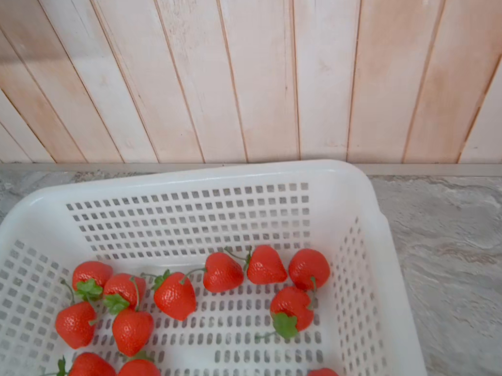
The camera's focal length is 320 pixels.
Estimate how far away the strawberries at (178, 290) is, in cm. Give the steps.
Physical size ~ 3.9 cm
Edge pixels: (159, 307), (190, 281)
Size in the image = sqrt((190 - 159)**2 + (307 - 281)**2) = 40 px
Depth = focal length * physical size / size in the image = 320 * 3.9 / 40 = 31.2 cm
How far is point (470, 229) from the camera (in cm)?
35.0
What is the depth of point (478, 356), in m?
0.281
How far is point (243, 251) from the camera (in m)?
0.369
